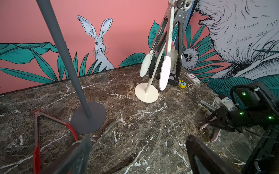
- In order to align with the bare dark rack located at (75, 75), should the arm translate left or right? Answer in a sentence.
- With the gripper as reference, the bare dark rack located at (75, 75) sits to the left.
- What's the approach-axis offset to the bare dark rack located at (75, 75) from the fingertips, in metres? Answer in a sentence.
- For the fingertips to be even with the bare dark rack located at (75, 75), the arm must advance 0.194 m.
